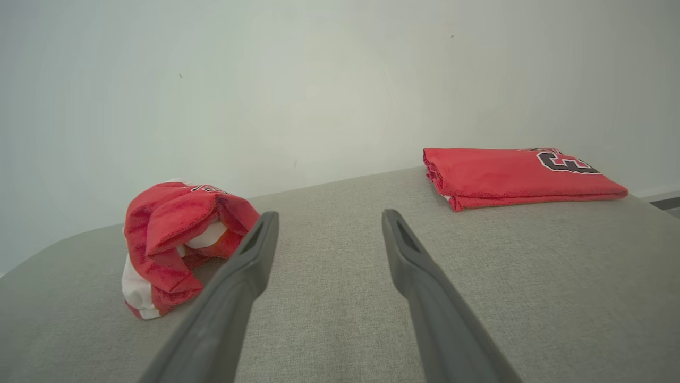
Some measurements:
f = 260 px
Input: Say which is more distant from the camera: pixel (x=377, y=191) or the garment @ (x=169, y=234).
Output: Pixel (x=377, y=191) is farther.
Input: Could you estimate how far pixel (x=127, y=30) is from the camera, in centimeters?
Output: It's 50.0 centimeters away.
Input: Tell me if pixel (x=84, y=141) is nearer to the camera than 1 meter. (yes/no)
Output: Yes.
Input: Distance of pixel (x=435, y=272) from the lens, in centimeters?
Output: Somewhere near 7.9 centimeters.
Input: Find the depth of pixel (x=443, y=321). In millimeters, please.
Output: Approximately 65 millimeters.
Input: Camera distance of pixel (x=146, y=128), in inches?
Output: The depth is 23.2 inches.
